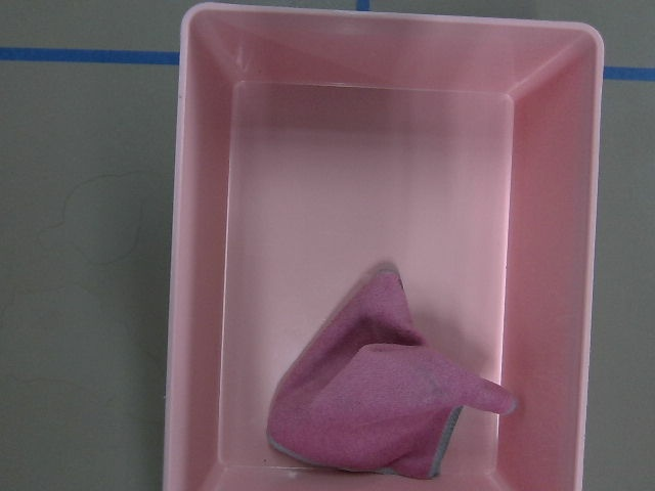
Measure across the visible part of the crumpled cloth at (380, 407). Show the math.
Real size ≈ 14.2 cm
Opposite edges: (314, 336), (438, 469)
Apparent size = sqrt((438 - 314)^2 + (469 - 336)^2) = 182 px
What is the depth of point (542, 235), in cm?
32.7
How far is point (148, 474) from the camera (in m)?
0.376
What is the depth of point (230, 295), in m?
0.373
